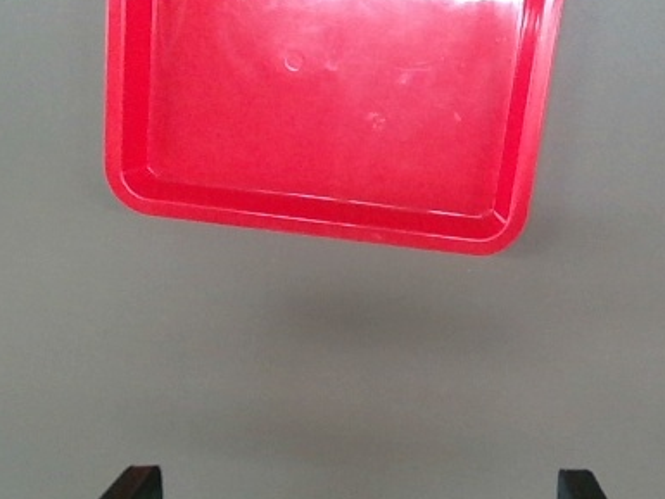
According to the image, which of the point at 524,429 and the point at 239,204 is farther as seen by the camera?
the point at 524,429

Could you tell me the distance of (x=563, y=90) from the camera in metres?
0.510

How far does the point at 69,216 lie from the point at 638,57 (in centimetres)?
48.2

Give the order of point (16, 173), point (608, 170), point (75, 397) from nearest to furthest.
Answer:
point (608, 170) < point (16, 173) < point (75, 397)

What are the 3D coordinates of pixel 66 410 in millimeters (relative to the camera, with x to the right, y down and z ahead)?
(-238, 145, 636)

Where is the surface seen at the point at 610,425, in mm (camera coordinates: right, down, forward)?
(248, 158, 578)

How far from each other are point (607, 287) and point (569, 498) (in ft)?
1.477

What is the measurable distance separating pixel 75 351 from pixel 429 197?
0.341m

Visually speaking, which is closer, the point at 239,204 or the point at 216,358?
the point at 239,204

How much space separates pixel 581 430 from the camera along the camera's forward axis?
58.3cm

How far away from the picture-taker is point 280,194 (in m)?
0.557

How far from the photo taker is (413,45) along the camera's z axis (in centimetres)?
51.5

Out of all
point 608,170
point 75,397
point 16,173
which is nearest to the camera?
point 608,170

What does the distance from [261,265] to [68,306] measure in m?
0.176

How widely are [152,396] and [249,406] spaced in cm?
8.7

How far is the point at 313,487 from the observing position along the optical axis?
24.74 inches

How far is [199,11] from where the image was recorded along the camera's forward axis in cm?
52.8

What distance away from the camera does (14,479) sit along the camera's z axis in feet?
2.174

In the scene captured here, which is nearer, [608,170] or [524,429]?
[608,170]

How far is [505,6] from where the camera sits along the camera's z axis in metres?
0.498

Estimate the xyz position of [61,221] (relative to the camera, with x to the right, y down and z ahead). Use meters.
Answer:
(-0.226, -0.024, 0.588)

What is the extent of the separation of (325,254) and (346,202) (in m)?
0.049

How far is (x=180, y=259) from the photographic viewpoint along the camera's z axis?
585mm
